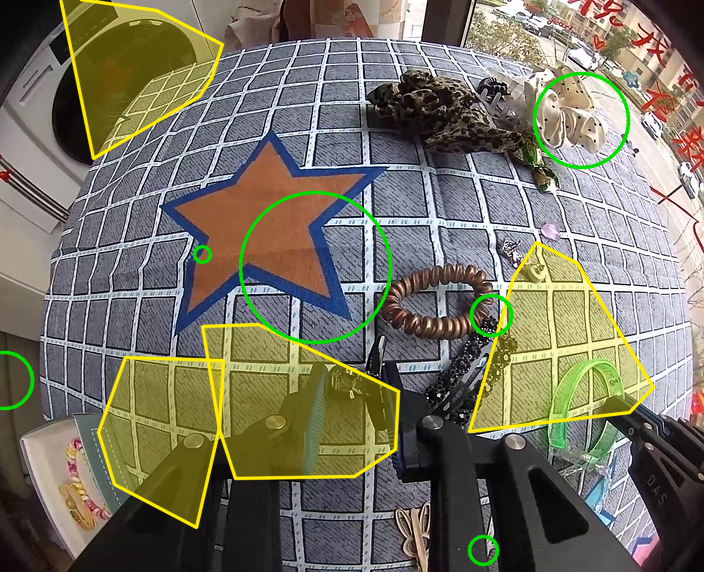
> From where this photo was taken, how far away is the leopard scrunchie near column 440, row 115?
approximately 14cm
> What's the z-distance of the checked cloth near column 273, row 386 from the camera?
approximately 13cm
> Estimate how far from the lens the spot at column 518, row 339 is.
approximately 14cm
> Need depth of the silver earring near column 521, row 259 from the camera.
approximately 15cm
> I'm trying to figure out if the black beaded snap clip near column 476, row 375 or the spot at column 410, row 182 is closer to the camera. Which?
the black beaded snap clip near column 476, row 375
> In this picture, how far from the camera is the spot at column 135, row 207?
approximately 16cm
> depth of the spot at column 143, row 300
approximately 15cm
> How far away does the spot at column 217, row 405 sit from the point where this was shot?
approximately 13cm
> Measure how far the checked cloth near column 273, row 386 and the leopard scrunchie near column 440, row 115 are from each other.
approximately 20cm
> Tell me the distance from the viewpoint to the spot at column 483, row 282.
approximately 13cm
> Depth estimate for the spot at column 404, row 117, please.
approximately 16cm
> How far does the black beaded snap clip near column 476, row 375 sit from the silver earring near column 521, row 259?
approximately 8cm
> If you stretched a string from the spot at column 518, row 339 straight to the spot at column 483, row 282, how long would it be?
approximately 4cm
